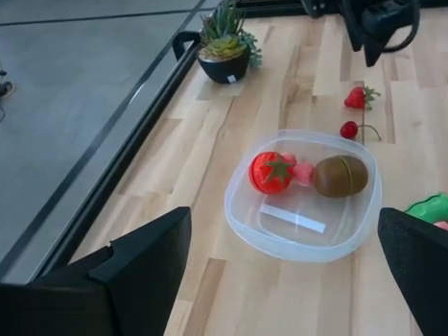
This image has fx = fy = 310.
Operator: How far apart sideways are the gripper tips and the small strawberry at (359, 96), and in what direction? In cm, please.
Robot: 15.0 to the right
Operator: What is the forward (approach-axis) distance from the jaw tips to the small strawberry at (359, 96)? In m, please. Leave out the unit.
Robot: 0.406
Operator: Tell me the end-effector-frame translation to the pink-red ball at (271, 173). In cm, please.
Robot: 0.5 to the right; 8.2 down; 25.8 forward
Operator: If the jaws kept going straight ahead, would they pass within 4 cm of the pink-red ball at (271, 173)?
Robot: no
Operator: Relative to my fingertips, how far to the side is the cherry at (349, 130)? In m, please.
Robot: 0.123 to the right
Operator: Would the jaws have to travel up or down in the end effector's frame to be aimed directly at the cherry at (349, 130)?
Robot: down
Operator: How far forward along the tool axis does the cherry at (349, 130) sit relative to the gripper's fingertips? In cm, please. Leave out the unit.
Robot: 35.0
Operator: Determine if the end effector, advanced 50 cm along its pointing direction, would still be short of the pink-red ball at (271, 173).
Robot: no
